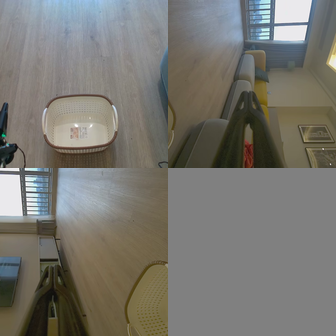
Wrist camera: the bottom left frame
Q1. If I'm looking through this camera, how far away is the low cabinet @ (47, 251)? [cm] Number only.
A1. 225.3

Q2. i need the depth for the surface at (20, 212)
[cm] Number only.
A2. 388.7

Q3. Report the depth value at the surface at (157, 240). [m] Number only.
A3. 0.626

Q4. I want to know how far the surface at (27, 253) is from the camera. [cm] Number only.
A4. 274.0

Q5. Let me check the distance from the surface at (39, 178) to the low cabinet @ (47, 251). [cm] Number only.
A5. 259.4

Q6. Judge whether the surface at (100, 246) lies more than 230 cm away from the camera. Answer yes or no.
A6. No.

